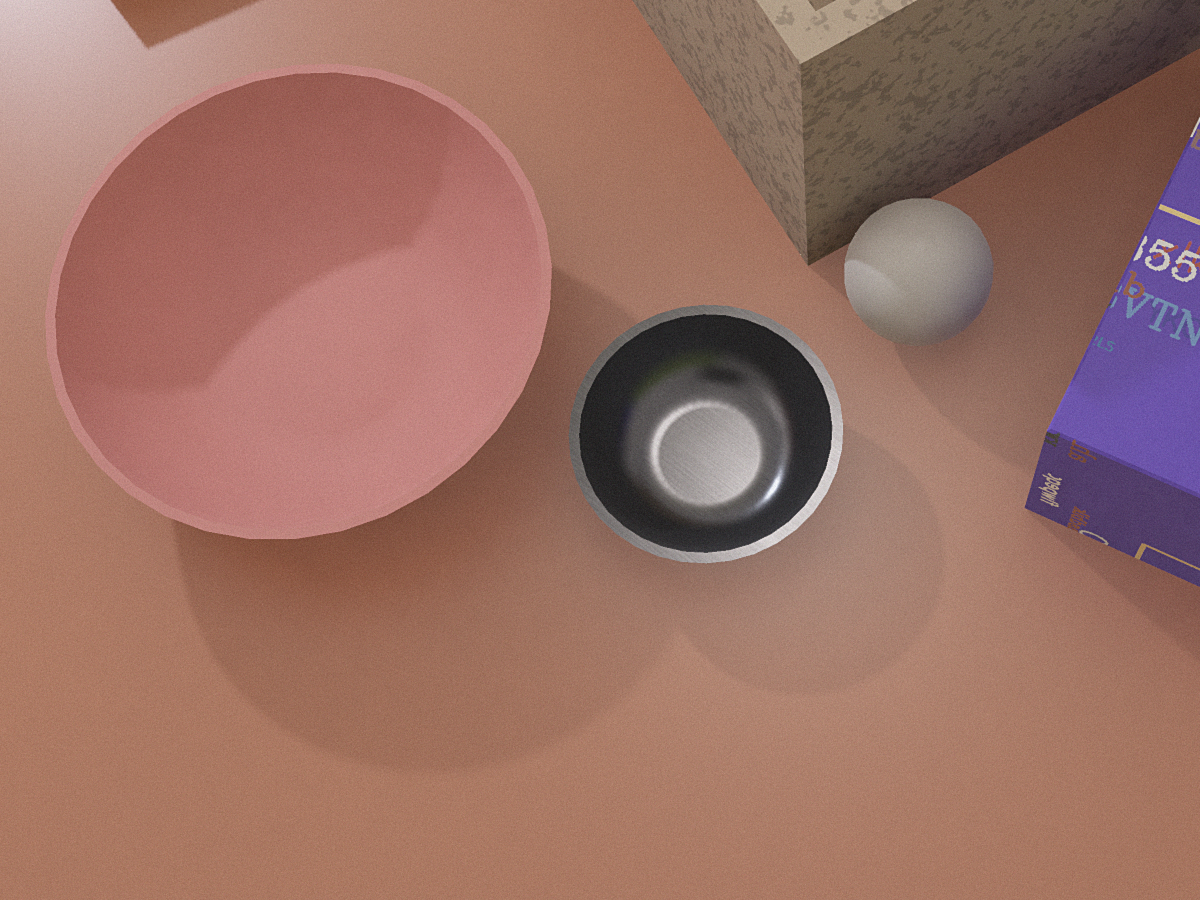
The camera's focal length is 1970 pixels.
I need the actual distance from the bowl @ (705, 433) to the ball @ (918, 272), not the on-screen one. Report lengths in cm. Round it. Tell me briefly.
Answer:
Around 8 centimetres, point to point.
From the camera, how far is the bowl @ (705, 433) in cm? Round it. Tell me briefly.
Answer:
Roughly 58 centimetres.
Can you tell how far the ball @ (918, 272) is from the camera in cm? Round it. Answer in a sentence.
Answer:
I'd estimate 55 centimetres.
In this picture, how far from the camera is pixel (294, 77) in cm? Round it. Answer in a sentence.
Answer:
That's 59 centimetres.
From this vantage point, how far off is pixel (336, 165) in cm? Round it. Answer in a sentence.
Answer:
It's 61 centimetres away.
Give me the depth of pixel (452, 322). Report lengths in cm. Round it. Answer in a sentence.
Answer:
It's roughly 60 centimetres from the lens.
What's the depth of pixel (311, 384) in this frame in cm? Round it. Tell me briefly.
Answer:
Depth: 60 centimetres.
